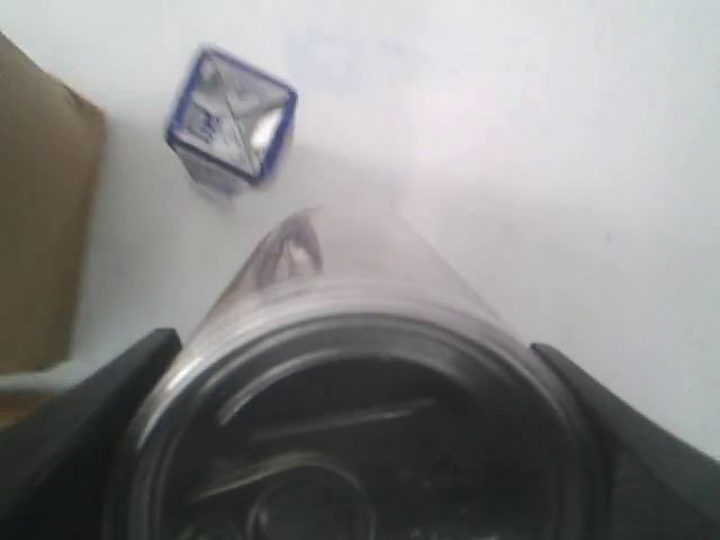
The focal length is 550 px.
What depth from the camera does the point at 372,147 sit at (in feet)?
1.172

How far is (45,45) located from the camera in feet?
1.178

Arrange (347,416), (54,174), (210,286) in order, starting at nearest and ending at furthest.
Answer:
1. (347,416)
2. (54,174)
3. (210,286)

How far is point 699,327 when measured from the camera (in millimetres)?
345

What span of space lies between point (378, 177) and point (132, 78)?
170mm

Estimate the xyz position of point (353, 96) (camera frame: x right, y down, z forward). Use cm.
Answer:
(-0.2, -9.8, 36.2)

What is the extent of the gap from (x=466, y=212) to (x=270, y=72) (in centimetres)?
15.6

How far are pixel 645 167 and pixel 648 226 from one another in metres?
0.039

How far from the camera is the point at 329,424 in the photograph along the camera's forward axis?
0.084 meters

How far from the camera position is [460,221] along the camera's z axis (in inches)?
13.84

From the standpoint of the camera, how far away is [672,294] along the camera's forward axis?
0.348 m

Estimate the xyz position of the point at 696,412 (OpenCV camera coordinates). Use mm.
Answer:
(204, 100, 336)

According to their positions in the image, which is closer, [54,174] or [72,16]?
[54,174]

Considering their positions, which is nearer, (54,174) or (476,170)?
(54,174)

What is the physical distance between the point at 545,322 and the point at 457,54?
0.182 metres

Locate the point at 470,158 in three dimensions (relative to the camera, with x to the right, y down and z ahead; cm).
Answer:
(7.3, -5.7, 35.8)

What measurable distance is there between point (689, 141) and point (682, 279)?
9.2cm

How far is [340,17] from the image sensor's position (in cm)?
36.9

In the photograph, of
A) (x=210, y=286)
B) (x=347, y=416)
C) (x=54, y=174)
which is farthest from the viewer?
(x=210, y=286)

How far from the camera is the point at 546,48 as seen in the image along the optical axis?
371mm

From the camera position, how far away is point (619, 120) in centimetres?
36.6

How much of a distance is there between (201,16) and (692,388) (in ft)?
1.268
